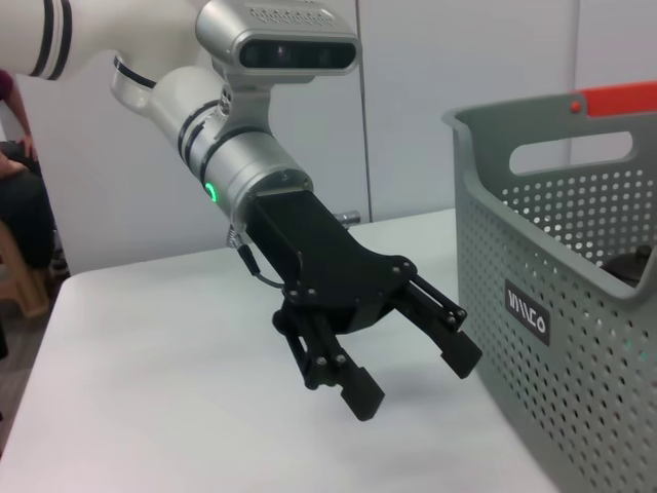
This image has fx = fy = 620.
Which has the larger distance to the camera, the surface at (564,304) or the surface at (262,439)? the surface at (262,439)
Please verify whether the lens is less than 80 centimeters from the surface at (358,453). yes
Please tell me the depth of the surface at (215,43) as seen from the camera. 35.9 centimeters
